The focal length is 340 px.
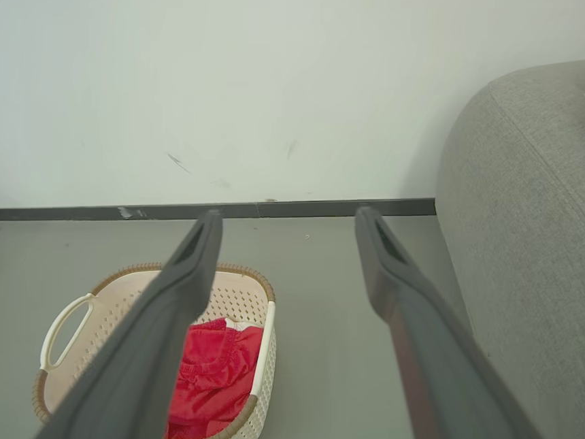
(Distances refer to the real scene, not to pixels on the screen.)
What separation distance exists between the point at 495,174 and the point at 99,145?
2.320ft

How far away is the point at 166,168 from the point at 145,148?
0.193 ft

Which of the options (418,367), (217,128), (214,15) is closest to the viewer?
(418,367)

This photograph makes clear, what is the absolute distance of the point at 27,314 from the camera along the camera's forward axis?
659mm

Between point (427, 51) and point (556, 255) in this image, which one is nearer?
point (556, 255)

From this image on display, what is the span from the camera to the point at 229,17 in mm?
477

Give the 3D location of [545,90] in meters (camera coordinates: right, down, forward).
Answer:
(0.257, -0.132, 0.348)

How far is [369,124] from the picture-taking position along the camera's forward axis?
1.902 feet

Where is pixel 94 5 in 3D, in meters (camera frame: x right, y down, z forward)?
(-0.306, -0.332, 0.480)

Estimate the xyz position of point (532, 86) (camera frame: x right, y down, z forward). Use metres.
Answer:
(0.255, -0.141, 0.363)

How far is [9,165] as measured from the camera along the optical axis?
29.67 inches

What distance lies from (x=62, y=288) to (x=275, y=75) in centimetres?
63.4

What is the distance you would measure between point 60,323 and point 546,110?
611 millimetres

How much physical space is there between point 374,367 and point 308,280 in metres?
0.19

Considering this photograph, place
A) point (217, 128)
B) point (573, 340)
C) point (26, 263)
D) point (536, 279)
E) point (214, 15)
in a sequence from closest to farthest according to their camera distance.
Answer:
point (573, 340) < point (536, 279) < point (214, 15) < point (217, 128) < point (26, 263)

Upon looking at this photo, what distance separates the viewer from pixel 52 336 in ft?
1.35

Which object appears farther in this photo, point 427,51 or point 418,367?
point 427,51

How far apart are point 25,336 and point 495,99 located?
0.88 metres

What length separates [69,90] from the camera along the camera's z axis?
0.59 metres

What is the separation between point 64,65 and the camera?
558 millimetres

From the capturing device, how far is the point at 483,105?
0.41 metres

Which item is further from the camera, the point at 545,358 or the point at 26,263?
the point at 26,263

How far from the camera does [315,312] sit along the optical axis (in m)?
0.59
